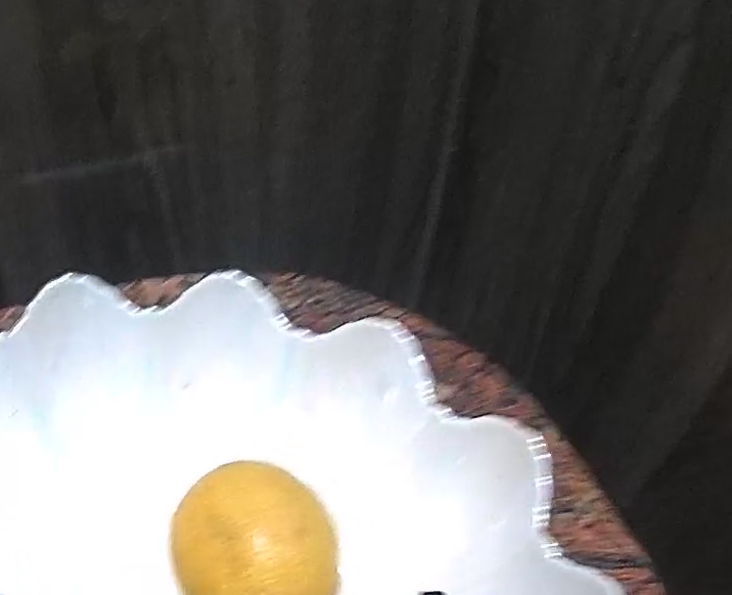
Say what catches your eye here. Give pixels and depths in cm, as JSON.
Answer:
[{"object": "lemon", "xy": [255, 554], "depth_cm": 16.4}]

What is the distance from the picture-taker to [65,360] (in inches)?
8.64

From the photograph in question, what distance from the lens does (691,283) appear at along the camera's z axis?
294 millimetres

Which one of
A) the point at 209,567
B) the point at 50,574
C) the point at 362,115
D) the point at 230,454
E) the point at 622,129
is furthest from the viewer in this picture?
the point at 362,115

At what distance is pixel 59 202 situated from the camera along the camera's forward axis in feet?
1.212

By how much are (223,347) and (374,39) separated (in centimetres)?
26.3

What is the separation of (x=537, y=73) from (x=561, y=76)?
0.076ft

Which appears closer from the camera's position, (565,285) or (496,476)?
(496,476)

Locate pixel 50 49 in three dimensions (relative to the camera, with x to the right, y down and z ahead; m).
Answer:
(-0.166, -0.151, 0.309)

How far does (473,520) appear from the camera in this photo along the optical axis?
7.83 inches

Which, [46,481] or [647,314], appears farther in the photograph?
[647,314]

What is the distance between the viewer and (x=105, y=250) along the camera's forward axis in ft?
1.333

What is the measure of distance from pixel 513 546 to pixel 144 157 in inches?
12.43

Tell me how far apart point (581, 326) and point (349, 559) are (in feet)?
0.764

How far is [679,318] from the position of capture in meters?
0.304

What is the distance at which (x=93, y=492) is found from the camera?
21.3cm

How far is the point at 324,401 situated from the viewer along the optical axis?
0.228 meters

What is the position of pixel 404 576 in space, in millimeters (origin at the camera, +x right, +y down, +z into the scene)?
(16, 94, 202)
